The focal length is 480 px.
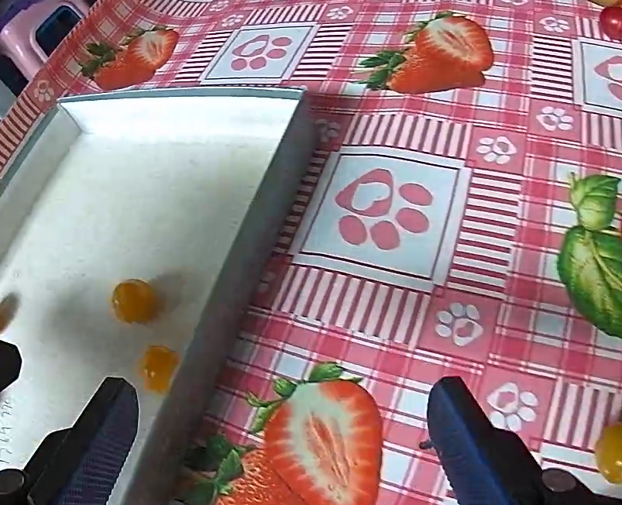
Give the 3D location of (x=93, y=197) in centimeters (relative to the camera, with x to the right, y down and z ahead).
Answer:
(-14.1, -3.6, 28.7)

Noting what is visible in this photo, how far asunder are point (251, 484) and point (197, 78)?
10.97 inches

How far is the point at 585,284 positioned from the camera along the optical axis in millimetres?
175

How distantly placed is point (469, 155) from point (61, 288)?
0.239 m

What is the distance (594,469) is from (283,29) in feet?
1.112

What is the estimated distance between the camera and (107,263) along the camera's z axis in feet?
0.831

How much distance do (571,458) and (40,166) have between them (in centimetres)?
36.3

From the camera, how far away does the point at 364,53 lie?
0.951 feet

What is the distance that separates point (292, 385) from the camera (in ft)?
0.630

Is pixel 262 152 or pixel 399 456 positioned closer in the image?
pixel 399 456

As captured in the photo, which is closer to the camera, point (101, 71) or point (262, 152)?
point (262, 152)

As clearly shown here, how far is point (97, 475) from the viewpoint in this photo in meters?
0.083

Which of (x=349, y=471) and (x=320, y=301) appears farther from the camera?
(x=320, y=301)

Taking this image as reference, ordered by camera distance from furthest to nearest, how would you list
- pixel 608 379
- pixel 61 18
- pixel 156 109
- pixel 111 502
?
pixel 61 18
pixel 156 109
pixel 111 502
pixel 608 379

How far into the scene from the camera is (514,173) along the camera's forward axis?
0.697 feet

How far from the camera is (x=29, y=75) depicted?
1.168 m

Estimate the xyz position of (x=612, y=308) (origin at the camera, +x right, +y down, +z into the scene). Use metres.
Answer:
(0.124, 0.022, 0.167)

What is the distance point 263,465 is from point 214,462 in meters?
0.022

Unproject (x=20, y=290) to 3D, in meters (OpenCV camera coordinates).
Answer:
(-0.186, 0.024, 0.265)

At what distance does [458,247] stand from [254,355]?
0.101 metres

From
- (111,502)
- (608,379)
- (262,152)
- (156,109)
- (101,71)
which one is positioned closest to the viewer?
(608,379)

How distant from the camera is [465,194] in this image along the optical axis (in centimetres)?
21.5

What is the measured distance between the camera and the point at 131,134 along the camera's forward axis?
308mm
